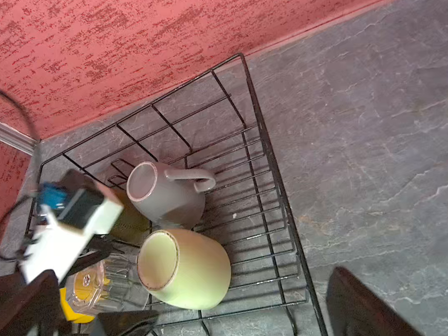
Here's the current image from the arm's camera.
**I need to know whether the cream mug at <187, 267> is less than 40cm from the hand's fingertips.
a) No
b) Yes**
b

